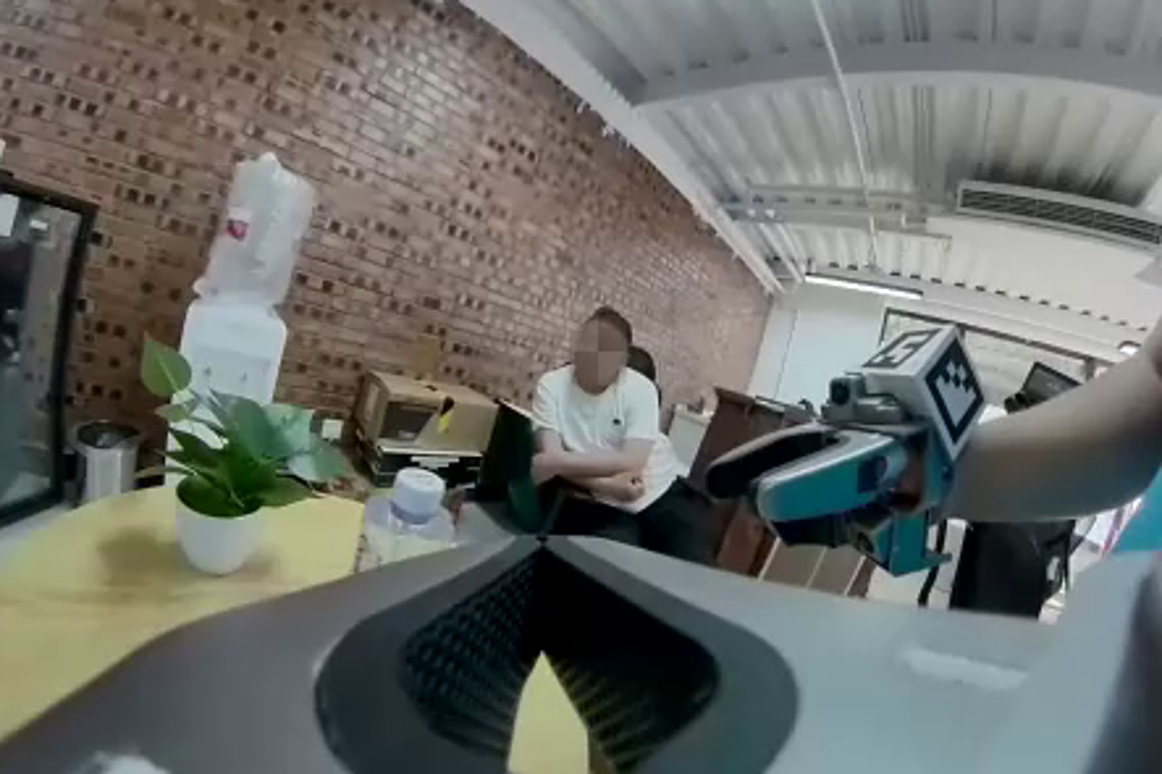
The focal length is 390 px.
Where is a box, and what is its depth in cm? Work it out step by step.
Location: (402, 410)
Edge pixels: (421, 447), (427, 384)
Apparent size = √((427 - 421)² + (447 - 384)²) = 63 px
Actual size ≈ 30.9 cm
Depth = focal length · actual size / apparent size = 390 · 30.9 / 63 = 191.3 cm
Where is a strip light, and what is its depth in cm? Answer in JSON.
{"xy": [822, 279], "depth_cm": 446.5}
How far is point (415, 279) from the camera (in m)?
2.100
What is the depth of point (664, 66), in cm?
249.6
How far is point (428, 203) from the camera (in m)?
2.042
